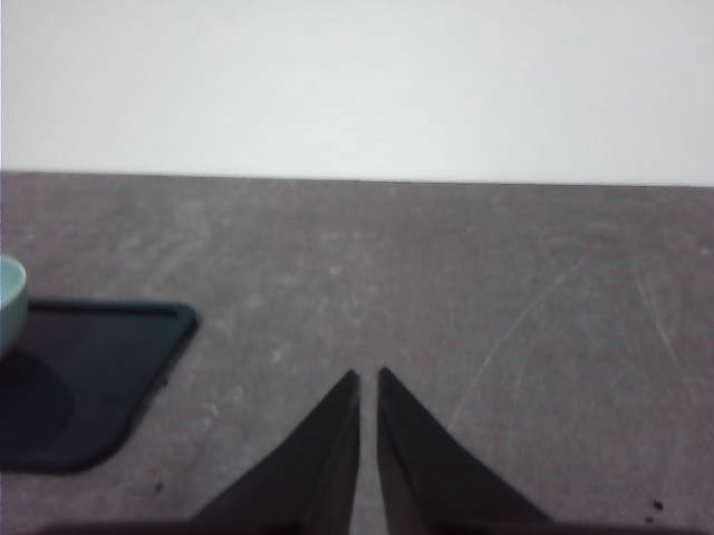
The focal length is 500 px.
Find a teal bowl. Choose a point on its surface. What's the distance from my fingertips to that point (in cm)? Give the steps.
Where the fingertips would meet: at (370, 386), depth ≈ 12.3 cm
Teal bowl: at (13, 278), depth ≈ 35.1 cm
Ahead = object depth - fingertip depth = 35.1 - 12.3 = 22.8 cm
Right of the fingertips ≈ -24.6 cm
Down from the fingertips ≈ -2.1 cm
Total distance = sqrt(ahead^2 + right^2 + down^2) = sqrt(22.8^2 + (-24.6)^2 + (-2.1)^2) = 33.6 cm
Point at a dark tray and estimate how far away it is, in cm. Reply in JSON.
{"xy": [83, 368], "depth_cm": 35.0}
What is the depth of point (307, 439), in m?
0.088
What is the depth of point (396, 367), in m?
0.363
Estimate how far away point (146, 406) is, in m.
0.323
